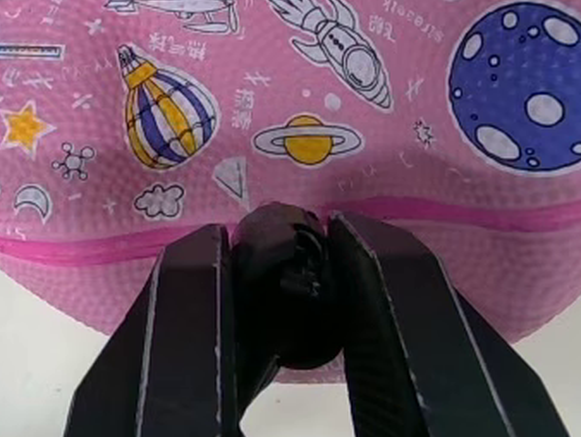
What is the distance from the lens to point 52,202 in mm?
117

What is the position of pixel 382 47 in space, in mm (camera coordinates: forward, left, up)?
(101, -14, 26)

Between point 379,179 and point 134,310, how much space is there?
0.169 ft

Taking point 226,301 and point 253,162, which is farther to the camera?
point 253,162

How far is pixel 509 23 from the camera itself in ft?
0.287

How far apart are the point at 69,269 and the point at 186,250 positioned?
4.5 cm

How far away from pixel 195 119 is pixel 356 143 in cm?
2.9

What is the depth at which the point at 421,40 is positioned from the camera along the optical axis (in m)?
0.096

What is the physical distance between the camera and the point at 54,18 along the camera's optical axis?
0.112m

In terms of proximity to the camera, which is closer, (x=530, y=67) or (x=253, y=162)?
(x=530, y=67)

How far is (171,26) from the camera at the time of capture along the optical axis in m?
0.112

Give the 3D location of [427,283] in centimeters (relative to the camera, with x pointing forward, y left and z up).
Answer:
(7.8, -1.5, -0.7)

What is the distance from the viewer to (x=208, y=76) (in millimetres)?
115

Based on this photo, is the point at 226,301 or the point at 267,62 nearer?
the point at 226,301

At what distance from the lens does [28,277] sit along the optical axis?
12.5 centimetres

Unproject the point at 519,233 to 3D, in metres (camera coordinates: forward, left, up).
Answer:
(0.099, -0.032, -0.002)

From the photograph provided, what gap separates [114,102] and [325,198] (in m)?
0.041

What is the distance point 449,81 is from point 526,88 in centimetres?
1.1

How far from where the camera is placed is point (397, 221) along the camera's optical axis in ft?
0.362

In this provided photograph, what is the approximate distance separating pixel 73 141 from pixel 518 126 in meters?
0.072

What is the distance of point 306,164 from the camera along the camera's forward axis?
0.378ft
